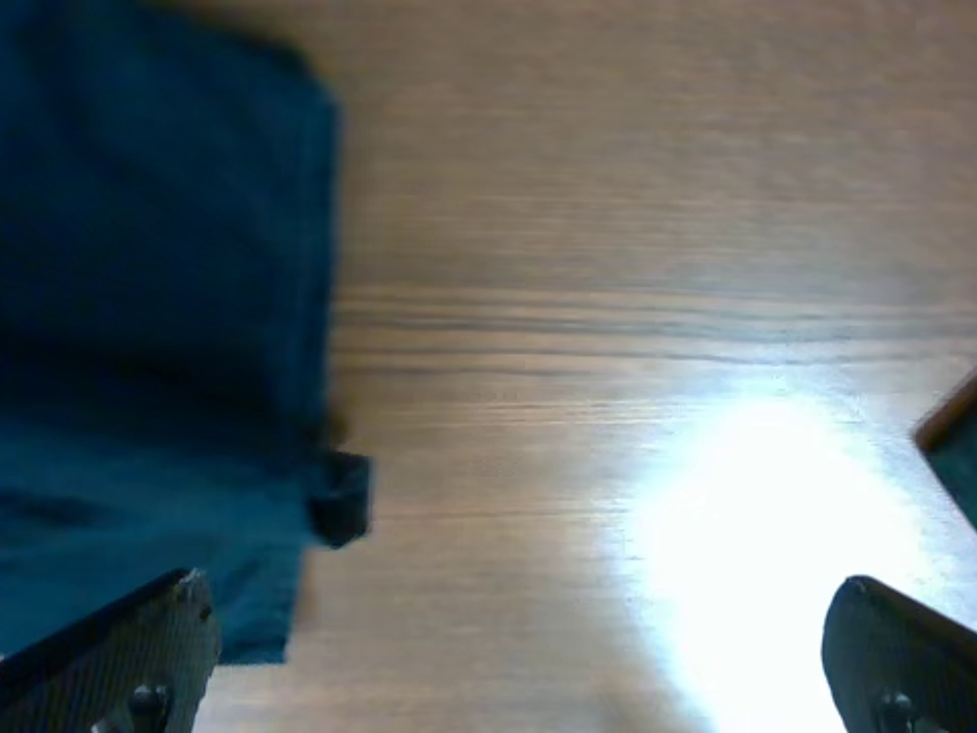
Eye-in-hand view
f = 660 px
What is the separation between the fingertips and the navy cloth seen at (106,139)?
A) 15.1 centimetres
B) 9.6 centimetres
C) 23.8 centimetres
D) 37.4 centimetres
C) 23.8 centimetres
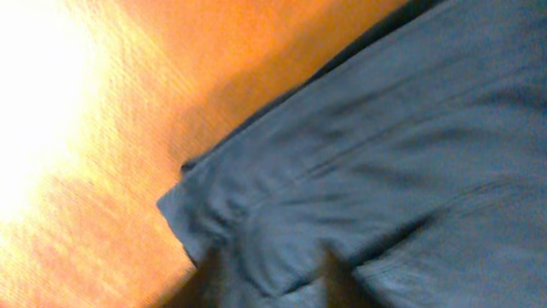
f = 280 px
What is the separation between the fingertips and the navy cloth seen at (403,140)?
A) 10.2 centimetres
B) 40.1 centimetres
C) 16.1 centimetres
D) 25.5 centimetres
A) 10.2 centimetres
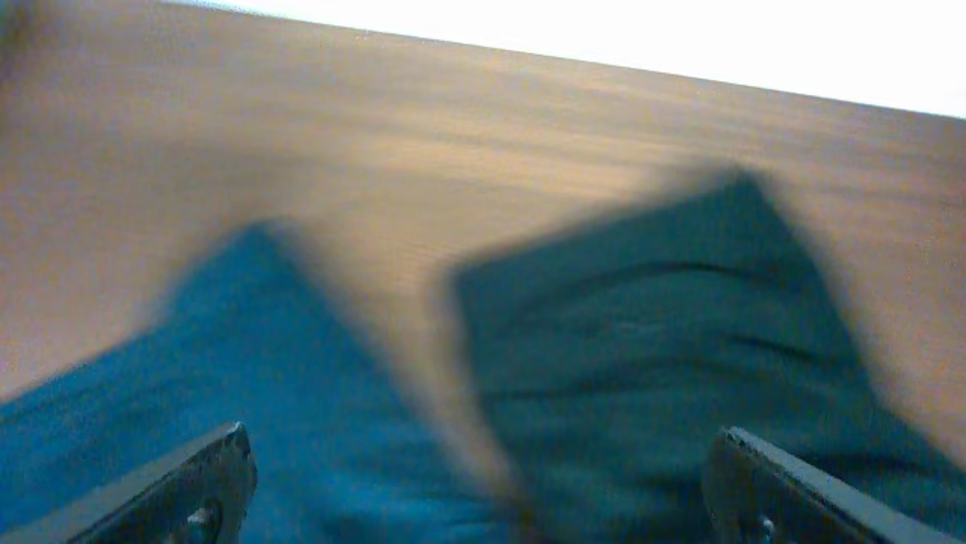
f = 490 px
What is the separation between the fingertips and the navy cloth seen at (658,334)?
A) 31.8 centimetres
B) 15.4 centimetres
A) 31.8 centimetres
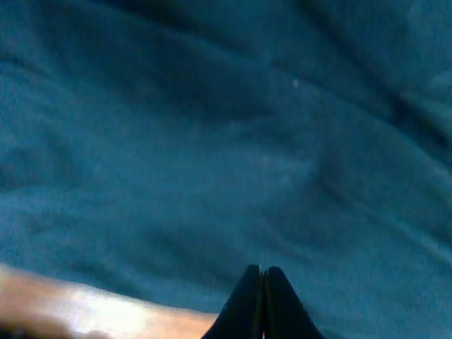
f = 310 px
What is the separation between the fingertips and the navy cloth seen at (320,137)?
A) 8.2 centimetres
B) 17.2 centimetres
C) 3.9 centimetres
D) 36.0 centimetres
A) 8.2 centimetres
